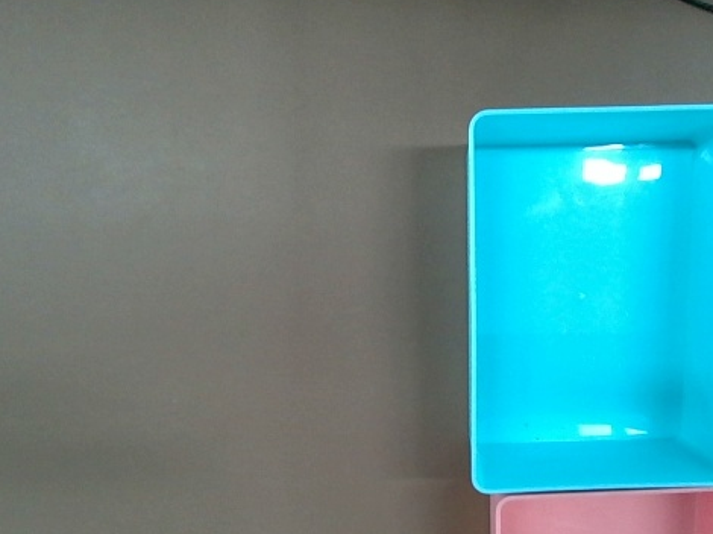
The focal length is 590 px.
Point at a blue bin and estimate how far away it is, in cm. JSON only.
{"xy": [618, 216], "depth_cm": 56.8}
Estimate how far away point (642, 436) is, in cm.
60.5
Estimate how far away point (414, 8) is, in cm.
53.4
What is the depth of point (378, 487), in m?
0.61
